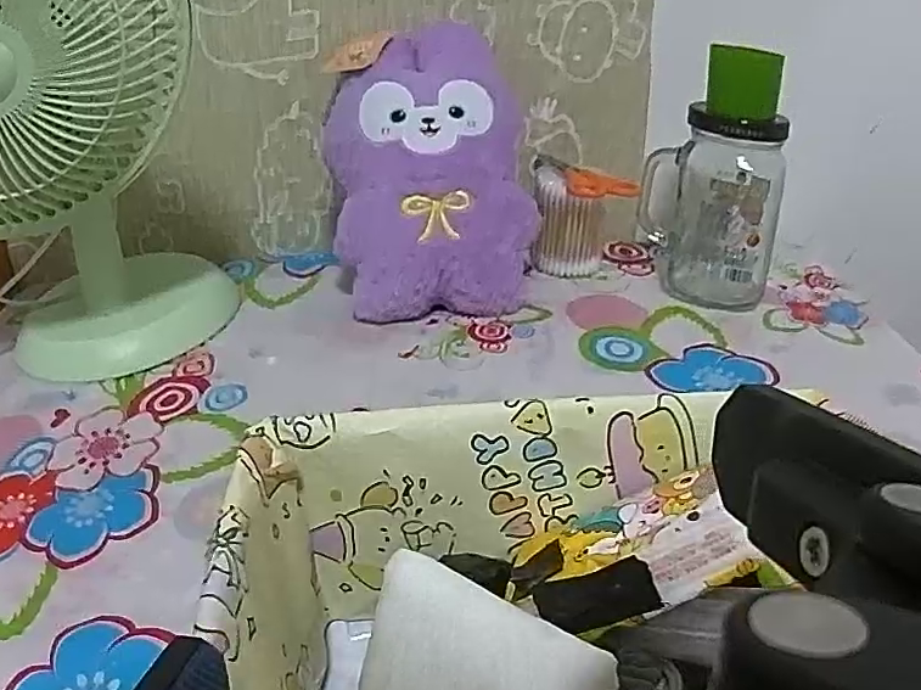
How wide does the purple plush toy measure?
122 millimetres
How far does the green lid lie from the point of view of this shot?
435 millimetres
Which one's nearer, the purple plush toy or the green desk fan?
The green desk fan
